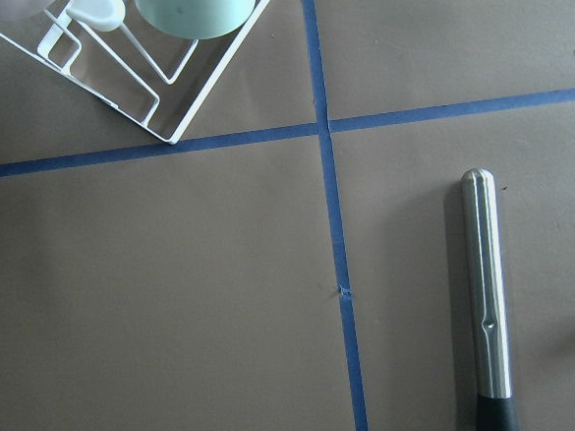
Query: Camera-to-surface at <305, 132> range? In centimetres, please.
Result: ~36.8 centimetres
Query: Camera-to-surface at <289, 132> range? In centimetres, please.
Result: ~36.8 centimetres
Query: Camera-to-surface at <33, 181> range? In centimetres, please.
Result: ~37.3 centimetres
